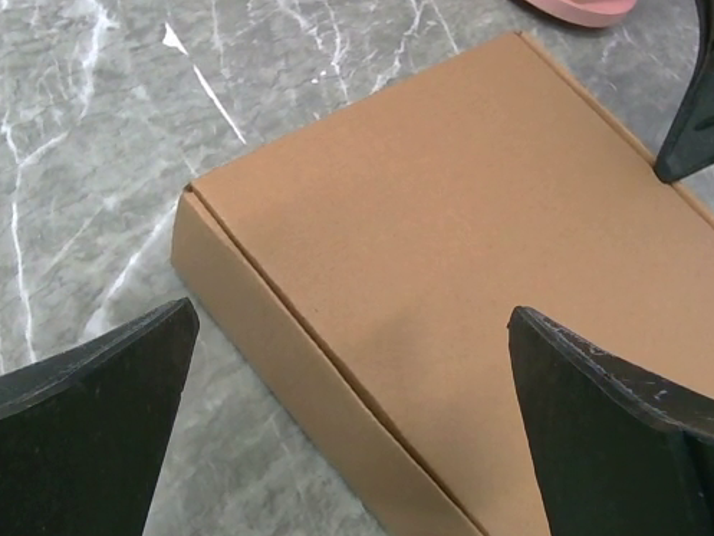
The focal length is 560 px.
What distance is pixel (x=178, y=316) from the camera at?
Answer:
About 14.1 centimetres
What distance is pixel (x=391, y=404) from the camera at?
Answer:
About 20.8 centimetres
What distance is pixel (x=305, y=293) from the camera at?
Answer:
About 21.6 centimetres
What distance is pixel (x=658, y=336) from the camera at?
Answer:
About 26.8 centimetres
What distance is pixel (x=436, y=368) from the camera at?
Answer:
About 22.2 centimetres
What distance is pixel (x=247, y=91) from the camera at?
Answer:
About 34.3 centimetres
